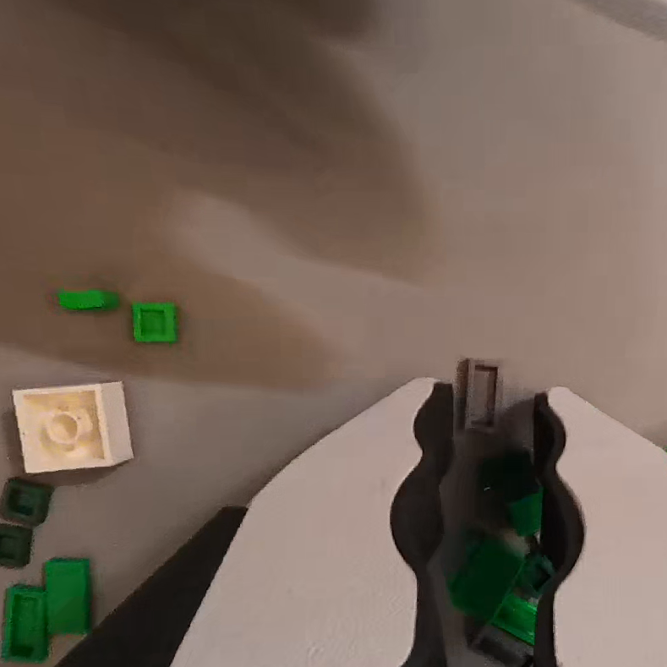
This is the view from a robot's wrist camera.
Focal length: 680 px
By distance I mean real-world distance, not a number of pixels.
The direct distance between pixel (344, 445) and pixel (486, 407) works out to 0.047 m.
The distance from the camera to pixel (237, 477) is 0.151 m.
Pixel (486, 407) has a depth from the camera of 0.142 m.
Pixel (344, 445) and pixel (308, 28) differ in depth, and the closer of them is pixel (344, 445).
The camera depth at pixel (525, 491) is 0.136 m.
